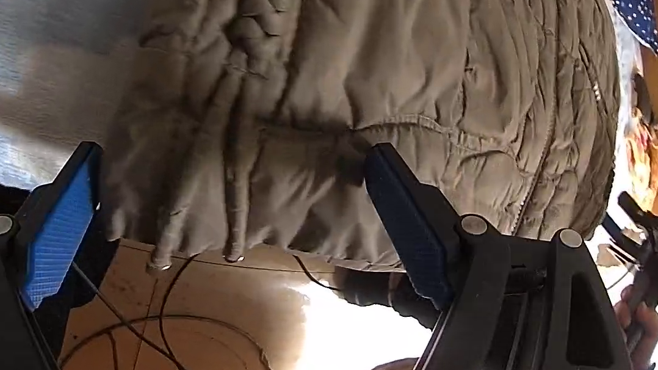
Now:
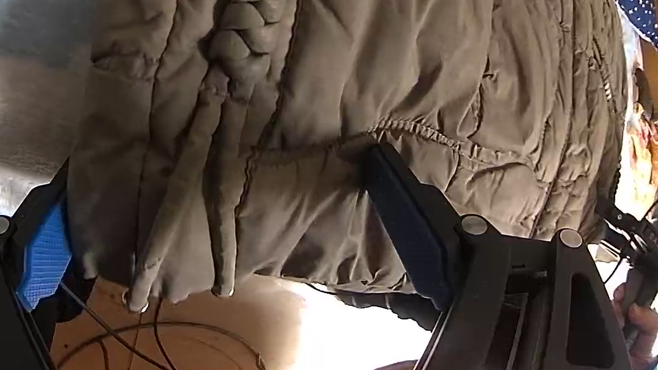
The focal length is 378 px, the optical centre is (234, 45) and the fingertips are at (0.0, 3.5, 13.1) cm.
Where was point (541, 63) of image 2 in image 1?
[517, 60]
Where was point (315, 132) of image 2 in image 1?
[321, 110]
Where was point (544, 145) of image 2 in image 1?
[525, 136]
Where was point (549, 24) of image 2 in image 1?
[527, 26]
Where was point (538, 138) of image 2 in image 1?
[518, 129]
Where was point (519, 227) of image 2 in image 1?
[504, 213]
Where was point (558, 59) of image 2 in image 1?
[537, 58]
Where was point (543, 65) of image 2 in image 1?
[519, 62]
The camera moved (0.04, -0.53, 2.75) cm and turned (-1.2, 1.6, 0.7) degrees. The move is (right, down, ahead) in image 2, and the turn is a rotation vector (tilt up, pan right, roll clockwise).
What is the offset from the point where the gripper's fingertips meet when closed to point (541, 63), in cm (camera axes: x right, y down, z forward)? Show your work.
Same point in image 1: (517, 60)
Lens distortion: too large to triangulate
Depth by eye ≈ 14.0 cm
Right of the camera ≈ 15.1 cm
Down from the camera ≈ 0.9 cm
Offset = (right, down, depth) - fingertips = (15.1, 0.9, 14.0) - (0.0, 3.5, 13.1) = (15.1, -2.6, 0.9) cm
Between the fingers? no
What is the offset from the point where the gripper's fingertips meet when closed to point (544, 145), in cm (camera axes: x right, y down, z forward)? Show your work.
Same point in image 1: (525, 136)
Lens distortion: too large to triangulate
Depth by eye ≈ 14.6 cm
Right of the camera ≈ 16.6 cm
Down from the camera ≈ 5.3 cm
Offset = (right, down, depth) - fingertips = (16.6, 5.3, 14.6) - (0.0, 3.5, 13.1) = (16.6, 1.8, 1.5) cm
Between the fingers? no
